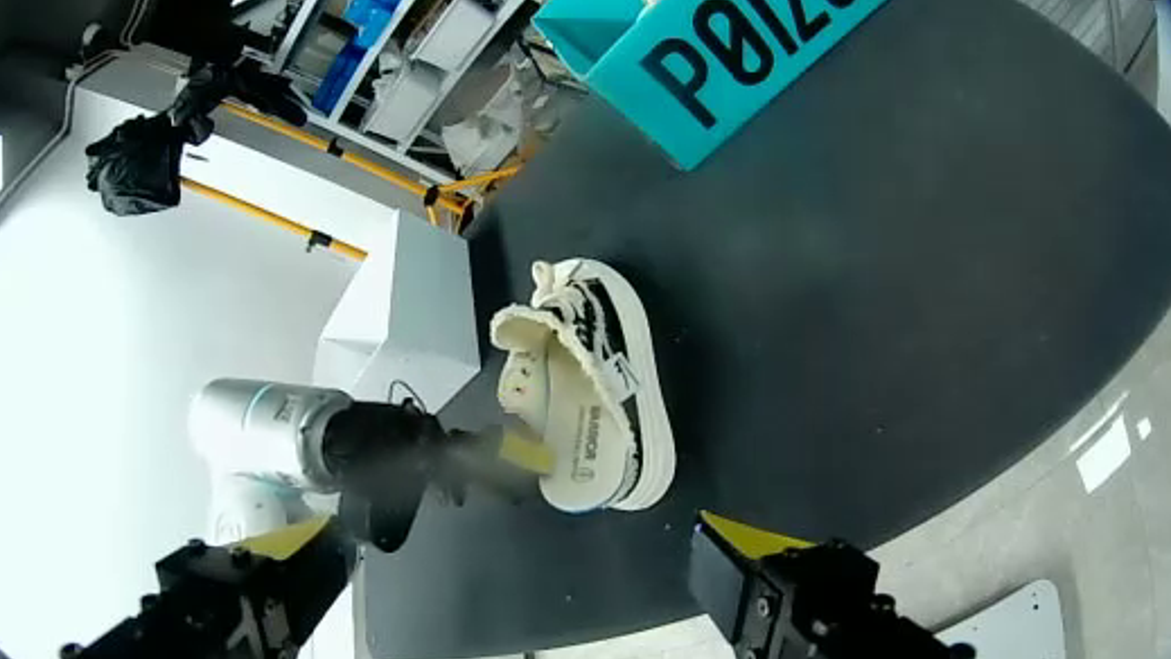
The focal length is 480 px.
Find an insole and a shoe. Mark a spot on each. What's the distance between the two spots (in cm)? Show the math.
Insole: at (585, 438), depth: about 34.4 cm
Shoe: at (578, 389), depth: about 36.9 cm
Offset in the image plane: about 3.5 cm
Depth offset = 36.9 - 34.4 = 2.5 cm
Straight-line distance = sqrt(offset in the image plane^2 + depth offset^2) = sqrt(3.5^2 + 2.5^2) = 4.3 cm
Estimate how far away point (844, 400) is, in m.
0.262
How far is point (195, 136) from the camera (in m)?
1.587
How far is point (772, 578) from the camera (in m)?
0.068
